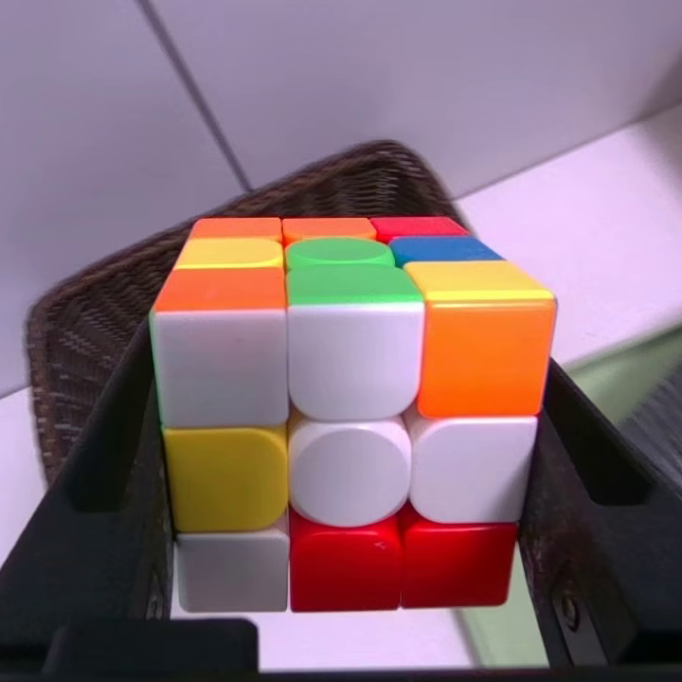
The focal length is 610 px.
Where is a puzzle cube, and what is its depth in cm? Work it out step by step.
Position in the image: (347, 427)
Endpoints: (289, 473), (410, 473)
Size in pixels = 410 - 289 = 121 px
Actual size ≈ 2.0 cm
Depth = focal length · actual size / size in pixels = 610 · 2.0 / 121 = 10.1 cm
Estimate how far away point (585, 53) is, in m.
0.401
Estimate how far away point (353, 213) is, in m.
0.439
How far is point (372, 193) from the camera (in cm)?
42.7
